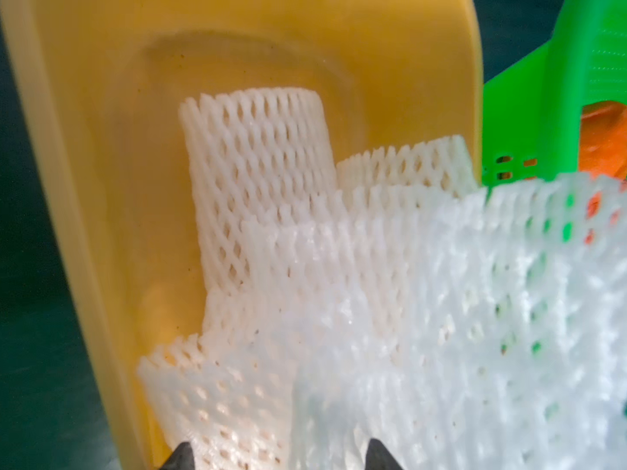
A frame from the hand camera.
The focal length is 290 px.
(1) Work out how much the end effector should move sideways and vertically to point at the perforated green plastic basket at pixel (x=620, y=51). Measure in centimetres.
Solution: Move 16 centimetres to the right and 11 centimetres up to align with the perforated green plastic basket at pixel (x=620, y=51).
(2) sideways move needed to align with the yellow tub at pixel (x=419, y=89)? Measure in centimetres.
Solution: Looks like 6 centimetres to the right.
(3) What's the tool-frame vertical offset between the gripper's line and the yellow tub? Measure in centimetres.
Solution: Nudge it 10 centimetres up.
(4) How far ahead along the tool axis is the perforated green plastic basket at pixel (x=620, y=51) from the TCP? Measure in centimetres.
Solution: 11 centimetres forward.
(5) How far forward is the yellow tub, measured from the fingertips along where the gripper points? Measure in centimetres.
Solution: 9 centimetres from the fingertips.
